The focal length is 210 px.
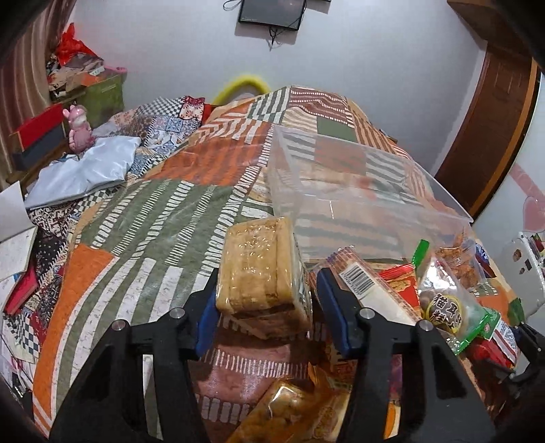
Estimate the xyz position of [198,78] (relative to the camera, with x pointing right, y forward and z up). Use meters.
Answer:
(-0.536, 1.178, 1.006)

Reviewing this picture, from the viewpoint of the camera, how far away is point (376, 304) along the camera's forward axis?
0.096 meters

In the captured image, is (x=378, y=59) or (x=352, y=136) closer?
(x=352, y=136)

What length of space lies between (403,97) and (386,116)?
0.845 ft

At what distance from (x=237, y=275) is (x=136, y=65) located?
1772 millimetres

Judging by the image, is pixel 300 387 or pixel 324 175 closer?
pixel 300 387

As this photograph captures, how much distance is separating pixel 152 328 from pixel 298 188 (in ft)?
0.403

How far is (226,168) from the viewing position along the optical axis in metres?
0.288

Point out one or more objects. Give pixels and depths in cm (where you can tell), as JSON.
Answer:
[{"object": "clear plastic bin", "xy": [344, 191]}, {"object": "patchwork quilt", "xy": [164, 218], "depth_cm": 19.4}, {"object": "wooden door", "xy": [494, 130]}]

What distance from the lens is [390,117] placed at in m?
1.469

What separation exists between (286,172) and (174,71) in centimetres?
155.4

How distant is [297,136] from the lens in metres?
0.261

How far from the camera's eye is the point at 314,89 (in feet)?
1.979

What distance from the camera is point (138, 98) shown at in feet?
3.851

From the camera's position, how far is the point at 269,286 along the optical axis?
8.7cm

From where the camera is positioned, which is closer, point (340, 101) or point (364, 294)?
point (364, 294)

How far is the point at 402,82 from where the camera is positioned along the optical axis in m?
1.210

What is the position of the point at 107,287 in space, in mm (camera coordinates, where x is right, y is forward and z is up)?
(-129, 119, -53)
